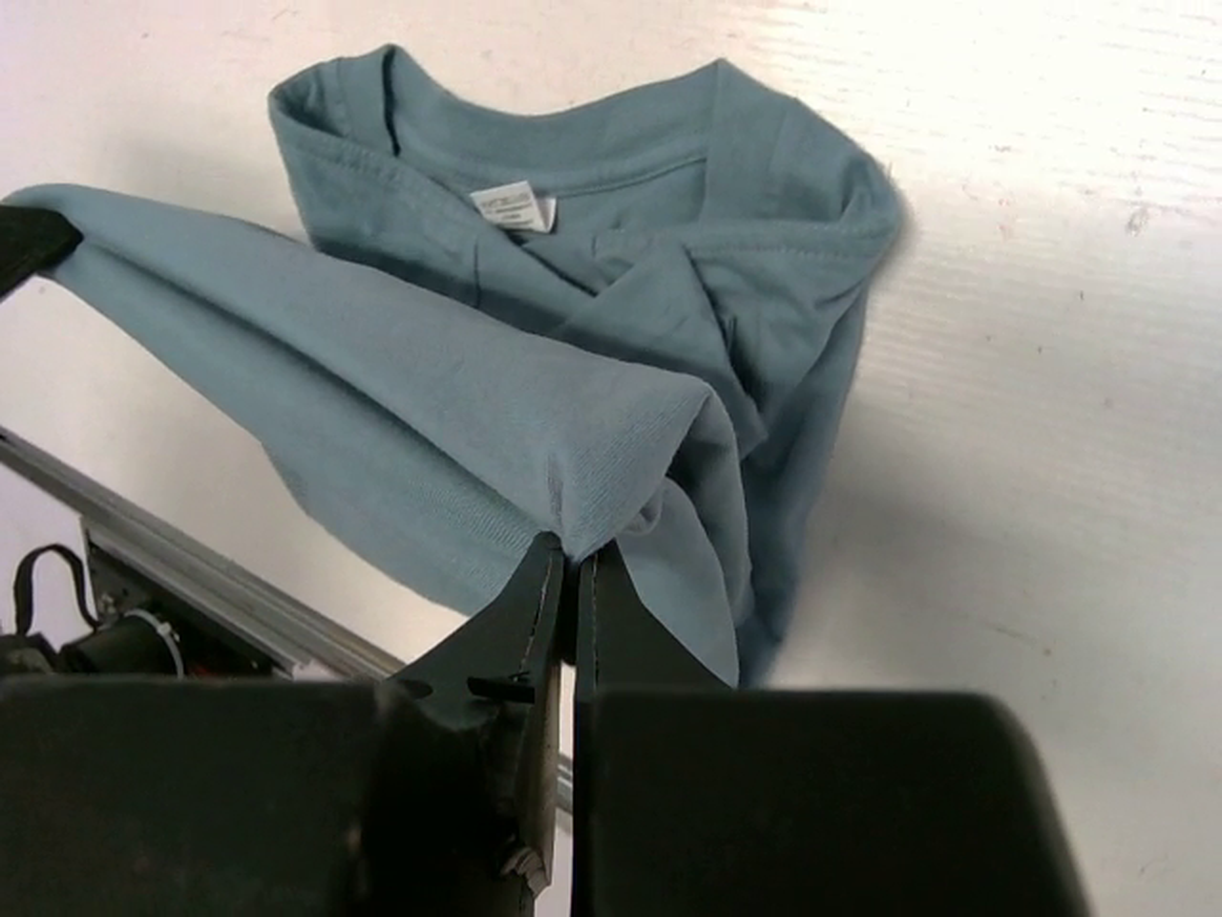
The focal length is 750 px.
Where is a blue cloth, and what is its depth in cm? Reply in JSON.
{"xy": [461, 386], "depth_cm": 17.2}
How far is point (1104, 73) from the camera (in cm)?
18.8
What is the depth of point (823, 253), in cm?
21.7
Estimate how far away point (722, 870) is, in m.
0.03
